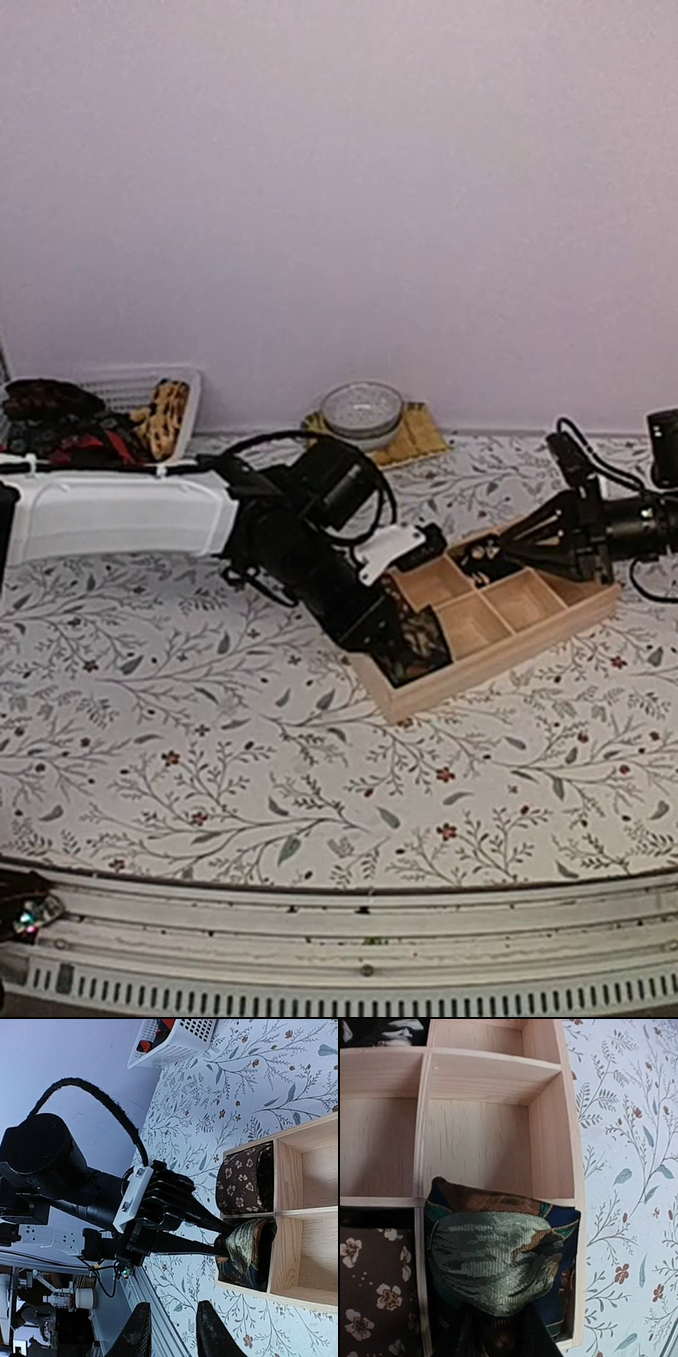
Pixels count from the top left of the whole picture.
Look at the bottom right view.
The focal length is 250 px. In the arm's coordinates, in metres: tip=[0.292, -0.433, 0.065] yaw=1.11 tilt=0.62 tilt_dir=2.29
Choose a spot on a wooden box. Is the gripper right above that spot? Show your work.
Wooden box: pixel (572, 1150)
Where the gripper would land: (497, 1315)
Error right in the picture ≈ 0.041 m
Error up in the picture ≈ 0.075 m
Picture right, in the arm's axes = (cos(yaw), sin(yaw)) = (cos(1.11), sin(1.11)) = (0.445, 0.896)
Picture up, in the arm's axes = (-sin(yaw), cos(yaw)) = (-0.896, 0.445)
Move = error right · picture right + error up · picture up = 0.041 · (0.445, 0.896) + 0.075 · (-0.896, 0.445) = (-0.049, 0.070) m
Target = tip + move = (0.292, -0.433) + (-0.049, 0.070) = (0.243, -0.363) m
Distance to move = √((-0.049)² + 0.070²) = 0.085 m
Lined up (within 0.02 m)? 0.085 ≥ 0.02, so no
